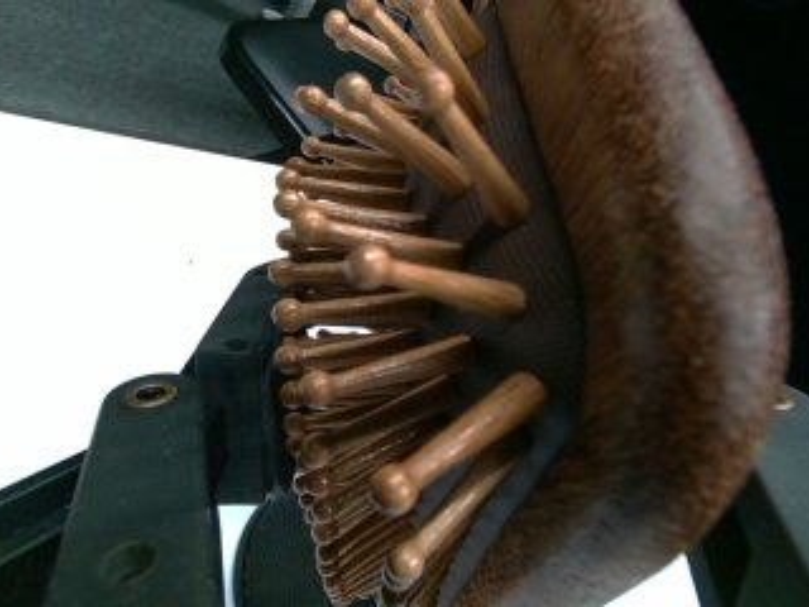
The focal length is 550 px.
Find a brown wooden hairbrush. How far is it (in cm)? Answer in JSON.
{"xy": [527, 421], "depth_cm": 6.4}
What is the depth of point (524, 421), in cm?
6.3
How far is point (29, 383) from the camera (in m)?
0.20
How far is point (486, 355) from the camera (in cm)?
7.1
